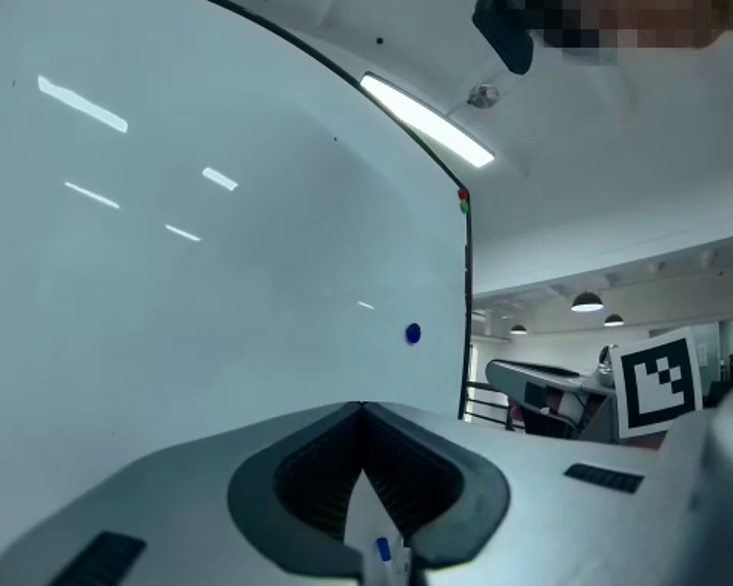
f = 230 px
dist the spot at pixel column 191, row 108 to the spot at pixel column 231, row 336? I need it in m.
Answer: Approx. 0.228 m
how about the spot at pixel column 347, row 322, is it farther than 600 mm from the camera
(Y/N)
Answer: N
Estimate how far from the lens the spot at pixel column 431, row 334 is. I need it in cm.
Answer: Approx. 38.1 cm
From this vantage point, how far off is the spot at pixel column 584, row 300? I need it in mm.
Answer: Approx. 2734 mm
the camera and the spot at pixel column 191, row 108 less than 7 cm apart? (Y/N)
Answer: N
